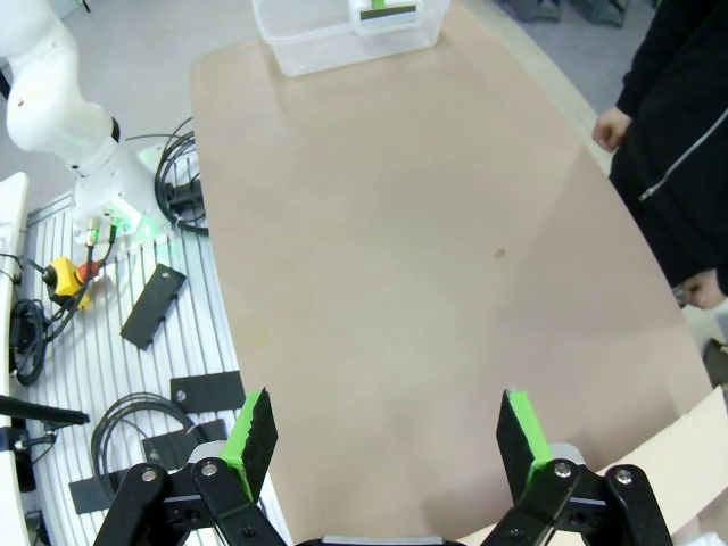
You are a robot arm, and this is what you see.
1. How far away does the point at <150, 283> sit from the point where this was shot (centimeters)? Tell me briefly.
Roughly 65.8 cm.
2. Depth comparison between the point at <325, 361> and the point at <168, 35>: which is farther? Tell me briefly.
The point at <168, 35>, I'd say.
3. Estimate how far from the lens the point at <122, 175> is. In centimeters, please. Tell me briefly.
I'd say 62.1 cm.
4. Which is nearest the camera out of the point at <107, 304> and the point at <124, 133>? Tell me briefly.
The point at <107, 304> is the nearer one.
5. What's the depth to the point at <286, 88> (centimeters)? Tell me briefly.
Maybe 64.6 cm.
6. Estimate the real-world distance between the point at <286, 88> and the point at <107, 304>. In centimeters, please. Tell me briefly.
Roughly 50.9 cm.
